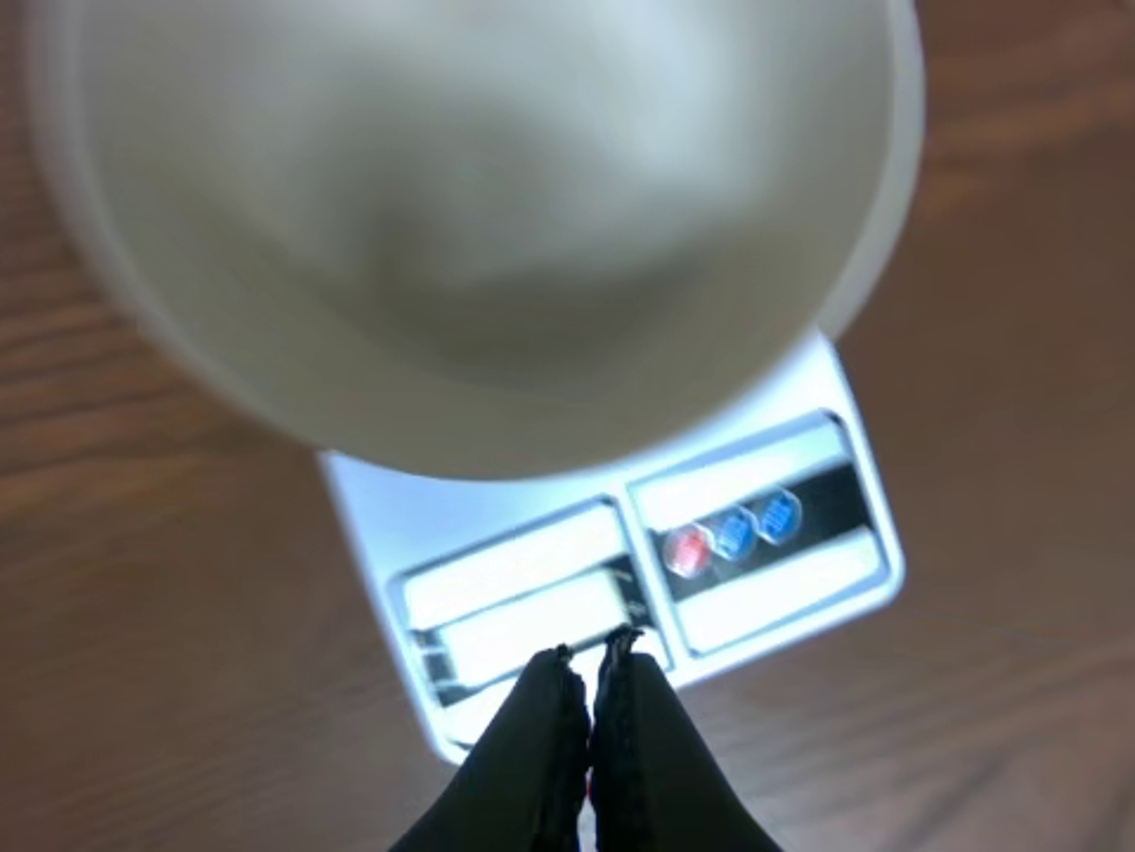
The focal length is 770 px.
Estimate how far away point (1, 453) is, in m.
0.229
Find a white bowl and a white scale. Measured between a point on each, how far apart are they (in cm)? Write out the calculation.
White bowl: at (483, 223), depth ≈ 21.6 cm
White scale: at (715, 543), depth ≈ 22.8 cm
Gap in the image plane ≈ 11.3 cm
Depth gap = 22.8 − 21.6 = 1.2 cm
Straight-line distance = √(gap in the image plane² + depth gap²) = √(11.3² + 1.2²) = 11.4 cm
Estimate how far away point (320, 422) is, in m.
0.140
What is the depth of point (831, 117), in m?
0.173
